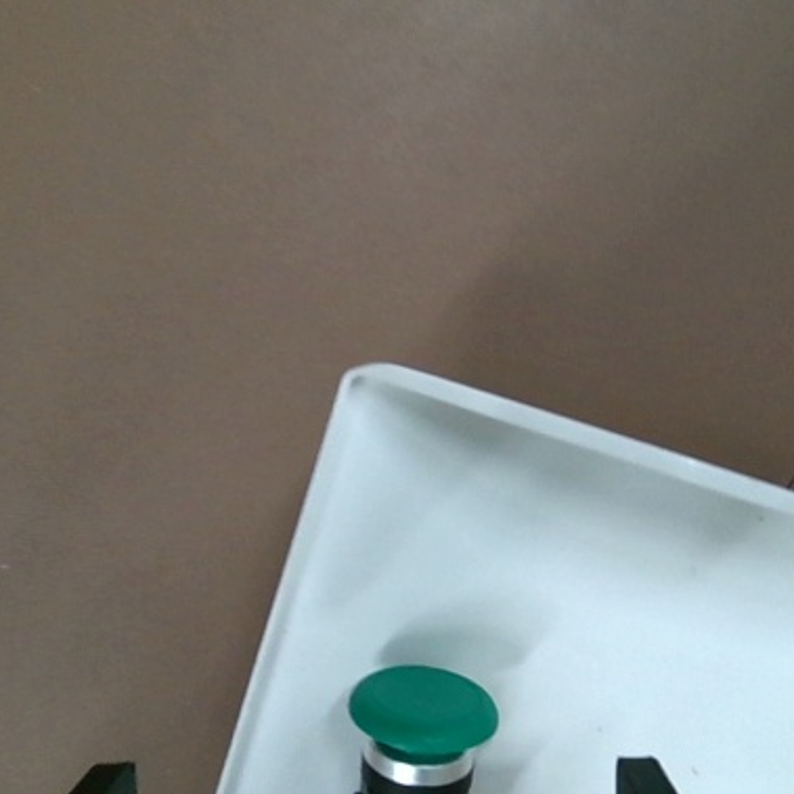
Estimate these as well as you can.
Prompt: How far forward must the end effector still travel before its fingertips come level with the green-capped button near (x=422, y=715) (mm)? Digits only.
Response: 38

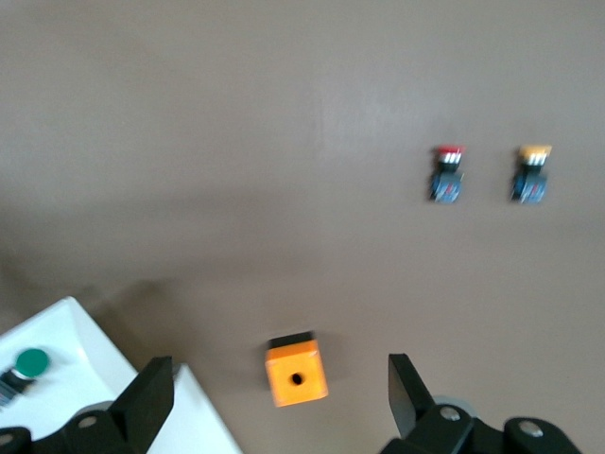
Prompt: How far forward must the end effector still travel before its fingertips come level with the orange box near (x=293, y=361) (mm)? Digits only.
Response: 342

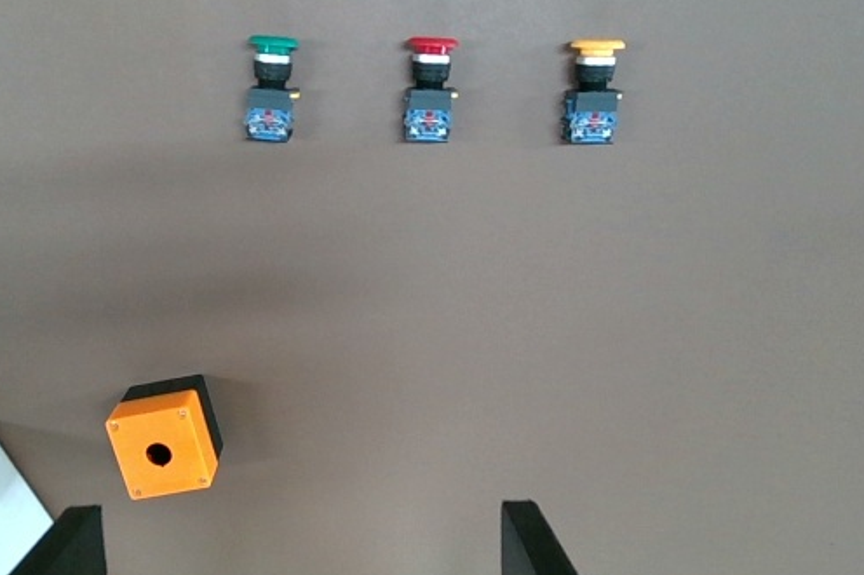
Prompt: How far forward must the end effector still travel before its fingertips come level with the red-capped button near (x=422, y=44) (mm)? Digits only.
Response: 359

